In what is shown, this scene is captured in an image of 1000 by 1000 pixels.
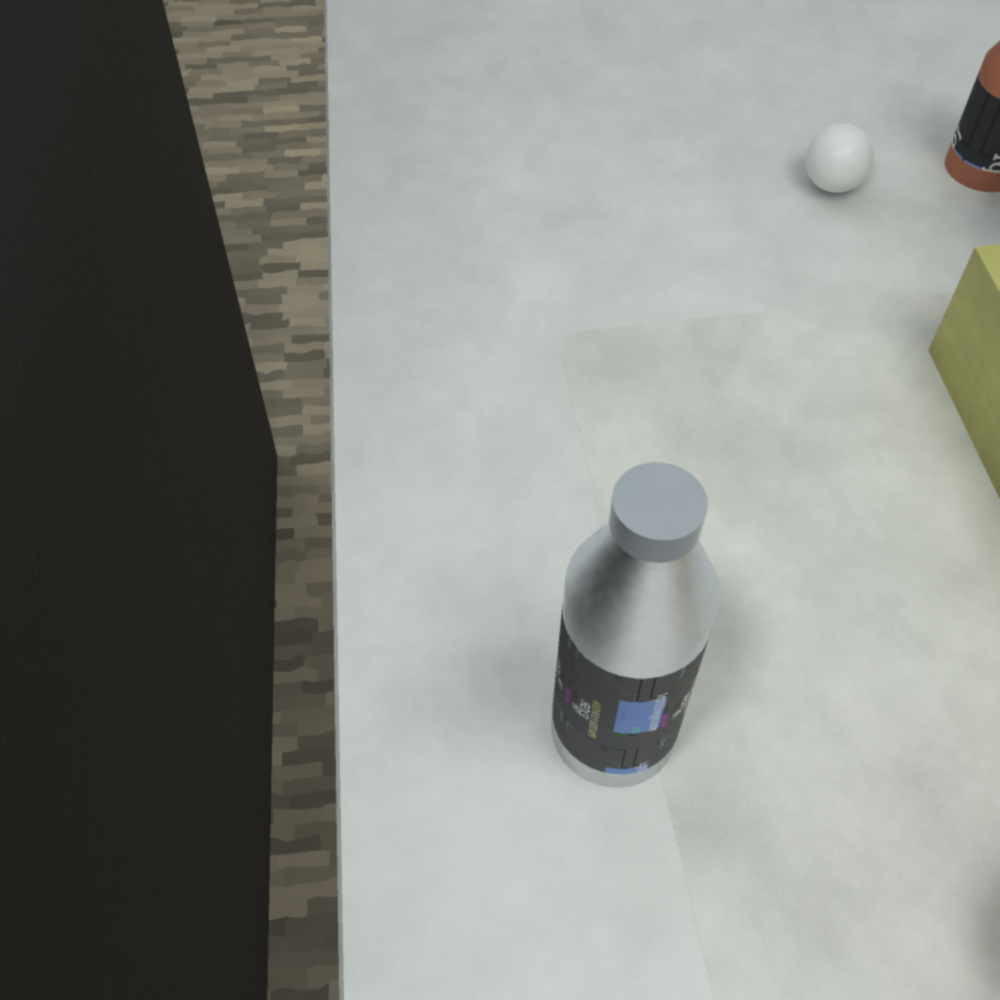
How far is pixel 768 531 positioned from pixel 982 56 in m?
0.440

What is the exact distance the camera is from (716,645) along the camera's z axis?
52.5 cm

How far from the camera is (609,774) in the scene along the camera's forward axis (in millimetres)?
474

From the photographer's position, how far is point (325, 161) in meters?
1.759

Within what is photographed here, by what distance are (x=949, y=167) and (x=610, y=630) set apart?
0.478 m

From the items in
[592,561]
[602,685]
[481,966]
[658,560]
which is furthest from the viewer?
[481,966]

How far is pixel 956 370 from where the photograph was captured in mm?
601

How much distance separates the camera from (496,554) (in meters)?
0.553

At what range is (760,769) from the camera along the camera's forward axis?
490 mm

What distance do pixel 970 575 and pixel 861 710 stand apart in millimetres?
95

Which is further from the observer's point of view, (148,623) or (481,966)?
(148,623)

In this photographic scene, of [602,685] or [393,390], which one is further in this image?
[393,390]

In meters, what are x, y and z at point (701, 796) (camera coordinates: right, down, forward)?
(0.085, 0.125, 0.483)

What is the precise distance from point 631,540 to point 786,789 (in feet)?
0.610

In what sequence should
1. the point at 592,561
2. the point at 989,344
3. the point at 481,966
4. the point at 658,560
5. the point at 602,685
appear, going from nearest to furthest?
the point at 658,560 < the point at 592,561 < the point at 602,685 < the point at 481,966 < the point at 989,344

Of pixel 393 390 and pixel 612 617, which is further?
pixel 393 390

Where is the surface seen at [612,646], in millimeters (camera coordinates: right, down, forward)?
(38, 50, 389)

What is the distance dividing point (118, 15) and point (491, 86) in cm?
26.0

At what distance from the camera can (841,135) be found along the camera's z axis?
67.6 cm

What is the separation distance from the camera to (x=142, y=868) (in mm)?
680

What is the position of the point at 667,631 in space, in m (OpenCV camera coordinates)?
(0.056, 0.044, 0.383)

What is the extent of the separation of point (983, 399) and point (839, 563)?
0.384 feet

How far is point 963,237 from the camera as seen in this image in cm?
68.3
